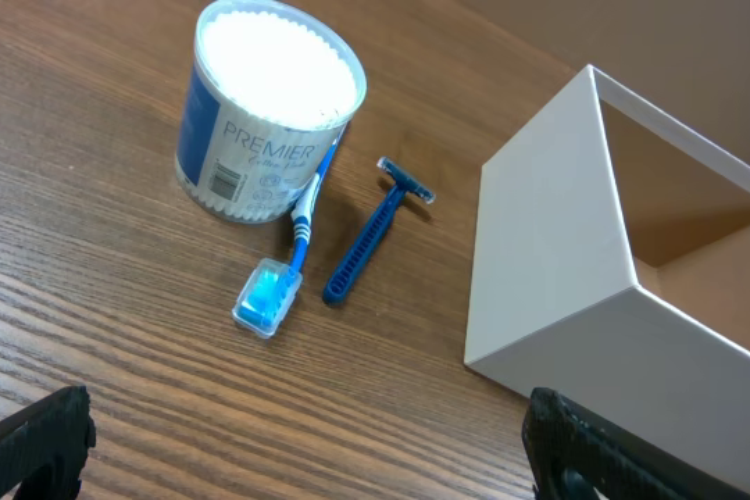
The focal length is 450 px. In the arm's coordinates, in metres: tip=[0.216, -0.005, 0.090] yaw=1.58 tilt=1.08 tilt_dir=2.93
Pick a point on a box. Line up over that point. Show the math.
Box: at (610, 321)
Spot straight below the gripper: (207, 473)
Offset right in the picture ≈ 0.146 m
Offset up in the picture ≈ 0.056 m
Picture right, in the arm's axes = (cos(yaw), sin(yaw)) = (cos(1.58), sin(1.58)) = (-0.009, 1.000)
Picture up, in the arm's axes = (-sin(yaw), cos(yaw)) = (-1.000, -0.009)
Move = offset right × picture right + offset up × picture up = 0.146 × (-0.009, 1.000) + 0.056 × (-1.000, -0.009) = (-0.057, 0.145) m
Goal = tip + move = (0.216, -0.005) + (-0.057, 0.145) = (0.159, 0.140) m
Distance to move = √((-0.057)² + 0.145²) = 0.156 m
Already lined up (within 0.02 m)? 0.156 ≥ 0.02, so no
